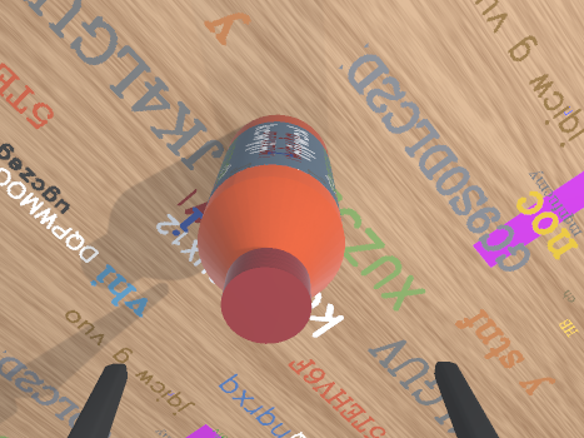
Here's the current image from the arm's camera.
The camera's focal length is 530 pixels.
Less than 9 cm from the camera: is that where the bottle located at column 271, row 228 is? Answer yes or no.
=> no
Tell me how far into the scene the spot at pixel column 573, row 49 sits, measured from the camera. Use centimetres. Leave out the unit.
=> 27.2
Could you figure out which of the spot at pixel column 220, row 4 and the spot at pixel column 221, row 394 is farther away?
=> spot at pixel column 221, row 394
